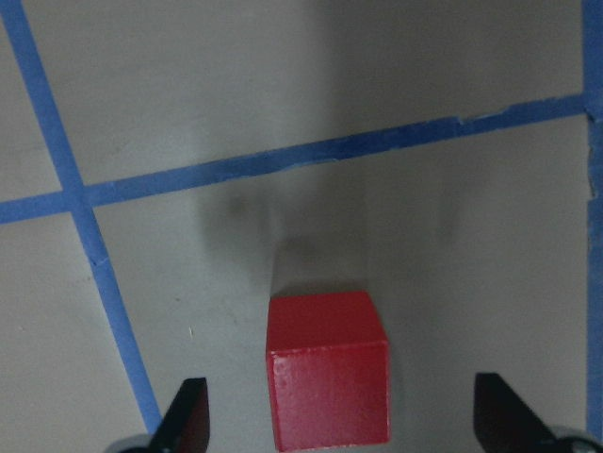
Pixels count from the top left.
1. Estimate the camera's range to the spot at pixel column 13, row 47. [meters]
0.178
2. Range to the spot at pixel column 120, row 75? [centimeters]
18.3
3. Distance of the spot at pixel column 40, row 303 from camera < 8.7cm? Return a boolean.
False
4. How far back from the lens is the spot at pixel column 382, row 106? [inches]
7.5
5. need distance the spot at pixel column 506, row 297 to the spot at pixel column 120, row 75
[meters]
0.208
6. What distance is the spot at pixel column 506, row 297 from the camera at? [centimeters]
22.0
